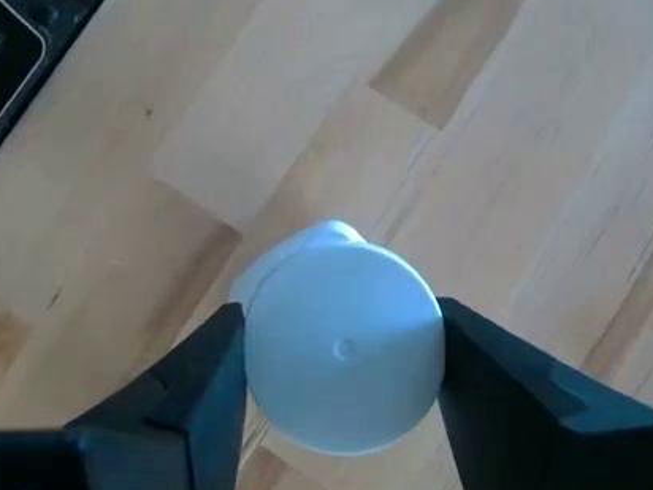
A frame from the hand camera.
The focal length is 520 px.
1. Work out how far pixel x=493, y=21 is from the camera's viewpoint.
[A] 19cm
[B] 12cm
[C] 7cm
A
2. how far pixel x=504, y=191 from pixel x=211, y=222
[A] 20cm
[B] 10cm
B
3. Need depth of pixel x=504, y=191 from the camera.
[A] 18cm
[B] 10cm
A
4. Is pixel x=176, y=232 less than 40cm from the camera?
[A] No
[B] Yes
B
5. how far pixel x=493, y=21 from pixel x=176, y=232
[A] 10cm
[B] 7cm
[C] 14cm
C
6. How far into the scene is pixel x=211, y=222, counting from the camera?
[A] 18cm
[B] 27cm
A
7. i need the depth for pixel x=42, y=200
[A] 17cm
[B] 4cm
[C] 8cm
A
8. In this picture, how far from the camera is pixel x=42, y=411?
[A] 11cm
[B] 26cm
[C] 17cm
[D] 39cm
C
